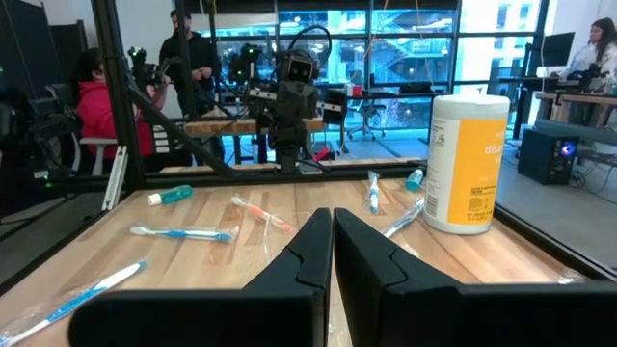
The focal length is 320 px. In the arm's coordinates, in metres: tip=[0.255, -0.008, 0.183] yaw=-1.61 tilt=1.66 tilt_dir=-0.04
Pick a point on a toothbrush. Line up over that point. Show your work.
Toothbrush: at (110, 282)
Where the gripper would land: below the image
Error right in the image ≈ -0.268 m
Error up in the image ≈ 0.239 m
Image right, in the arm's axes = (cos(yaw), sin(yaw)) = (cos(-1.61), sin(-1.61)) = (-0.039, -0.999)
Image up, in the arm's axes = (-sin(yaw), cos(yaw)) = (0.999, -0.039)
Move = error right * image right + error up * image up = -0.268 * (-0.039, -0.999) + 0.239 * (0.999, -0.039) = (0.249, 0.258) m
New position = tip + move = (0.255, -0.008) + (0.249, 0.258) = (0.504, 0.250) m
Distance to move = sqrt(0.249^2 + 0.258^2) = 0.359 m
Lined up before the move (within 0.02 m)? 0.359 >= 0.02, so no
